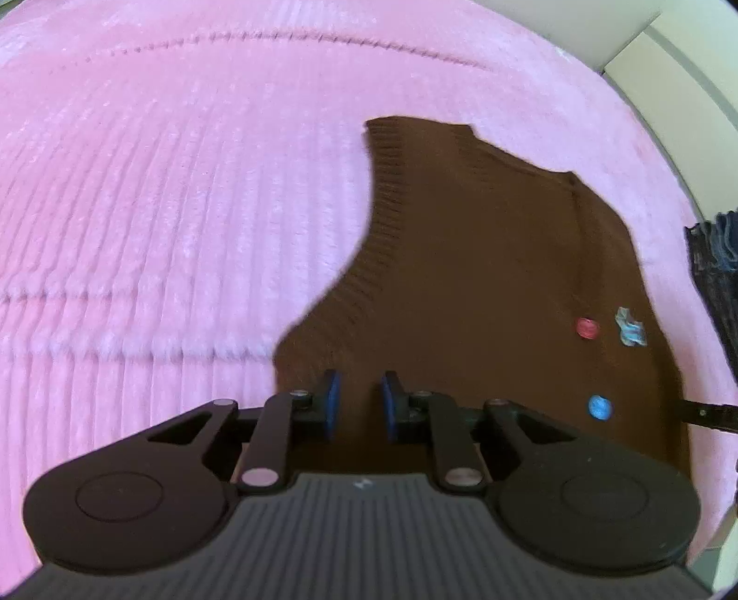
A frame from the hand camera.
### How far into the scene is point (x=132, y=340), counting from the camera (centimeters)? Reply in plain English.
In this image, the depth of point (x=132, y=340) is roughly 15.8 centimeters.

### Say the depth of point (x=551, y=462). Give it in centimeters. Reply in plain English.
In camera coordinates, point (x=551, y=462) has a depth of 6.4 centimeters.

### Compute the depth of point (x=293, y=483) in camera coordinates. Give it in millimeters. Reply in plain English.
Point (x=293, y=483) is at a depth of 62 millimeters.

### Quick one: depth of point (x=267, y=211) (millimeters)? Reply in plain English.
Point (x=267, y=211) is at a depth of 208 millimeters.

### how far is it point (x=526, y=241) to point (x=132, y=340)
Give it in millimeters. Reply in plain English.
As the crow flies, point (x=526, y=241) to point (x=132, y=340) is 259 millimeters.

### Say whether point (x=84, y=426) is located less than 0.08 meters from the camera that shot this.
No

